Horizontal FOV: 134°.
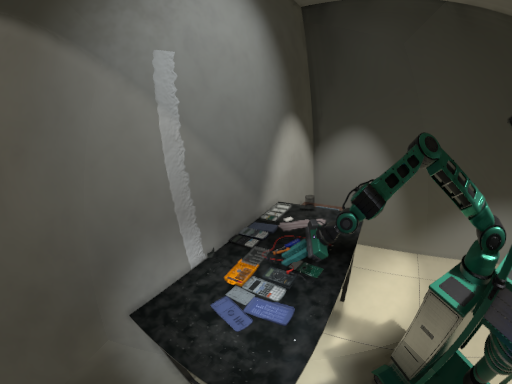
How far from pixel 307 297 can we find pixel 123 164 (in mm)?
771

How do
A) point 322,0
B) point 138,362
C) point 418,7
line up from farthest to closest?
1. point 322,0
2. point 418,7
3. point 138,362

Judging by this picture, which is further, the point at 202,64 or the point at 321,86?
the point at 321,86

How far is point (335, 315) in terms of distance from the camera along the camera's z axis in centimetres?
136.0

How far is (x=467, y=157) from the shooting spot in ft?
4.16

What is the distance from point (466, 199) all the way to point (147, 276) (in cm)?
121.3

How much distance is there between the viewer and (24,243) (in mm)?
339

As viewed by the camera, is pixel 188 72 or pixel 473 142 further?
pixel 473 142

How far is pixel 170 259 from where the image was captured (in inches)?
31.87

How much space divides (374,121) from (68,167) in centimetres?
208.2

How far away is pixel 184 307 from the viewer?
0.69 m

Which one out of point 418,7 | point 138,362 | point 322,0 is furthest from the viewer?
point 322,0

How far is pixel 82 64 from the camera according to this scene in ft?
1.36

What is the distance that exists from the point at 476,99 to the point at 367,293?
1931 mm

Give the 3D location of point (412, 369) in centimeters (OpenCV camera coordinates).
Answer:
(72.7, 82.5, 58.7)

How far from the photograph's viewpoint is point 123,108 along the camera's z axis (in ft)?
1.88

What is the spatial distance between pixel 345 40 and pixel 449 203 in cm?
178.6

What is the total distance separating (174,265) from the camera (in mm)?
829

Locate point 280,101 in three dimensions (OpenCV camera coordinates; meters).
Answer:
(0.170, -0.628, 1.426)

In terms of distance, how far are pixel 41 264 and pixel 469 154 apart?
2.68m

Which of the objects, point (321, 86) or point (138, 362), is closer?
point (138, 362)

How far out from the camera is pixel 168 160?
2.484 ft

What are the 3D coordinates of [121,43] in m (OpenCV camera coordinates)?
(-0.435, -0.481, 0.499)
